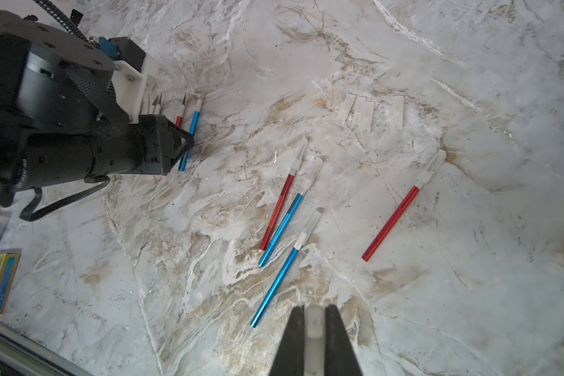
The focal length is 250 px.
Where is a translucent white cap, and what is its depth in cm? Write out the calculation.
Position in the image: (425, 176)
Opposite edges: (417, 187), (445, 152)
Size in the image = √((445 - 417)² + (187 - 152)²) = 45 px
Real size ≈ 4.7 cm
Depth = focal length · real size / size in the image = 250 · 4.7 / 45 = 26.1 cm
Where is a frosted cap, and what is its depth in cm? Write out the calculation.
Position in the image: (296, 161)
Opposite edges: (291, 174), (305, 138)
Size in the image = √((305 - 291)² + (174 - 138)²) = 39 px
Real size ≈ 4.9 cm
Depth = focal length · real size / size in the image = 250 · 4.9 / 39 = 31.4 cm
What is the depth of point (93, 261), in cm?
38.3
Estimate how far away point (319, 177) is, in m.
0.32
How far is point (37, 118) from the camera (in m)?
0.19
